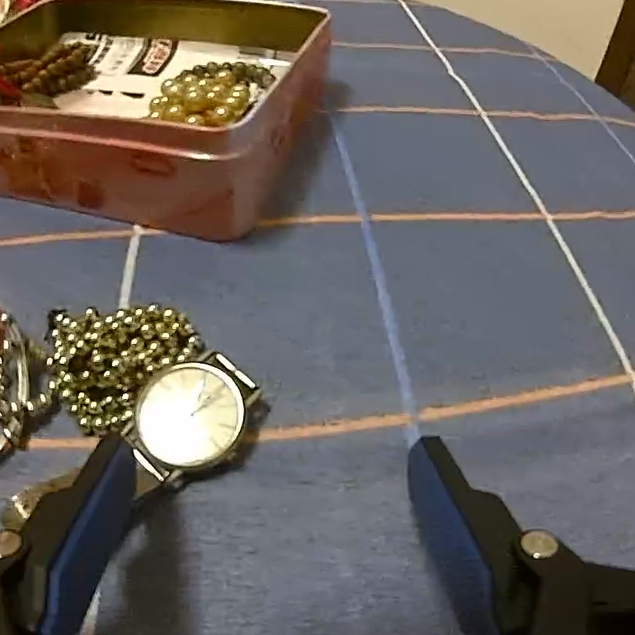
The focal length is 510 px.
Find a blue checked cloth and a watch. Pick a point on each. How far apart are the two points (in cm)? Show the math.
Blue checked cloth: at (529, 289), depth ≈ 18.0 cm
Watch: at (193, 417), depth ≈ 13.7 cm
Gap in the image plane ≈ 13.0 cm
Depth gap = 18.0 - 13.7 = 4.3 cm
Straight-line distance = √(gap in the image plane² + depth gap²) = √(13.0² + 4.3²) = 13.7 cm
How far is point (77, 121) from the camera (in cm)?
16.9
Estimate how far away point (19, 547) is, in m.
0.071
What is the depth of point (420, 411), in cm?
14.9
